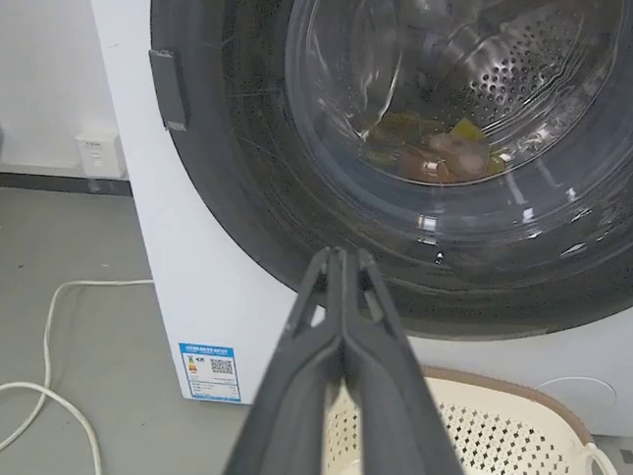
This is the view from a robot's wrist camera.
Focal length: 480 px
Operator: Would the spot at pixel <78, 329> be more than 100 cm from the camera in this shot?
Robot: No.
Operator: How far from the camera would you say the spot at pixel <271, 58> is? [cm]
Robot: 38.8 cm, roughly.
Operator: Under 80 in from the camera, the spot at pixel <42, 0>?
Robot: Yes.
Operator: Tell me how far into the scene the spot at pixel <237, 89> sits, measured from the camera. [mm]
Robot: Depth: 387 mm.
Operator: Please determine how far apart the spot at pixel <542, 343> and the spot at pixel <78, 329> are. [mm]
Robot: About 720 mm, straight-line.
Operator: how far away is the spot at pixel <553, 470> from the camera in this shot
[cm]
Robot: The camera is 51.9 cm from the spot at pixel <553, 470>.
